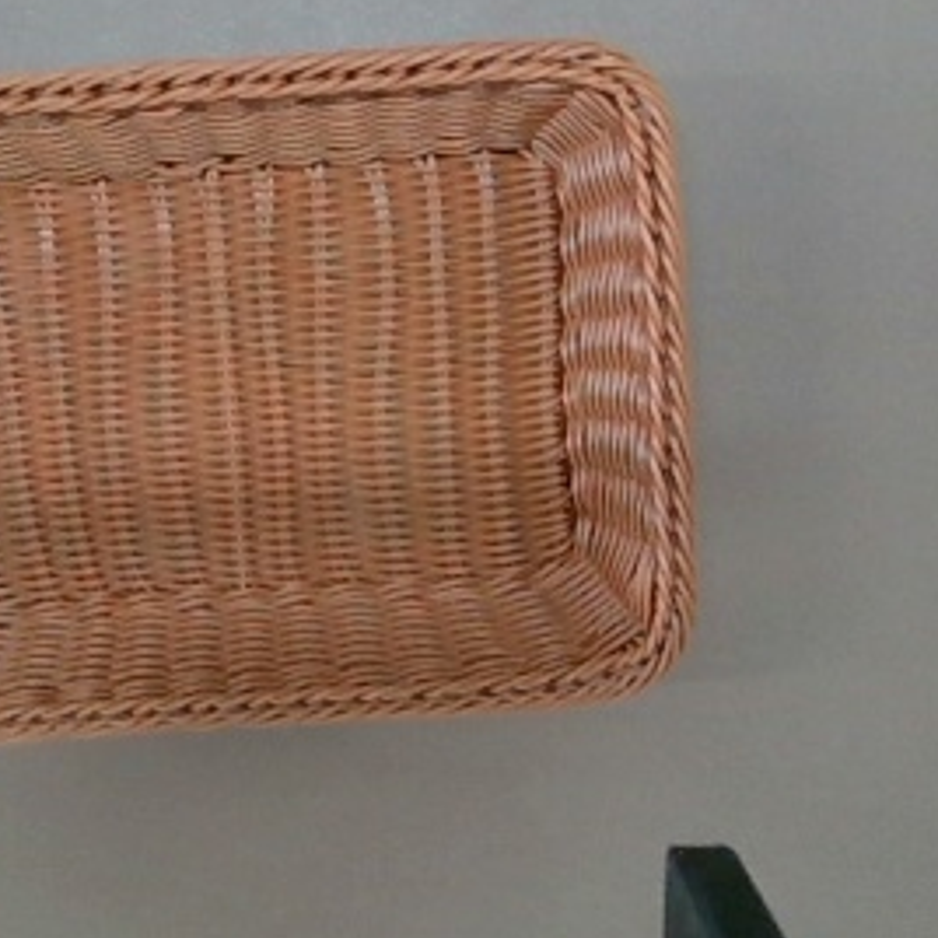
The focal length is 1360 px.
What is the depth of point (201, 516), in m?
0.554
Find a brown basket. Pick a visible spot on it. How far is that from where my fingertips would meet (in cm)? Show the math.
Where the fingertips would meet: at (268, 878), depth ≈ 16.4 cm
Brown basket: at (183, 393), depth ≈ 54.7 cm
Forward = object depth - fingertip depth = 54.7 - 16.4 = 38.3 cm
Right of the fingertips ≈ -5.8 cm
Down from the fingertips ≈ -5.1 cm
Total distance = sqrt(forward^2 + right^2 + down^2) = sqrt(38.3^2 + (-5.8)^2 + (-5.1)^2) = 39.1 cm
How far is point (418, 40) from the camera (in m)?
0.535
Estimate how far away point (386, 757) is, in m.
0.577
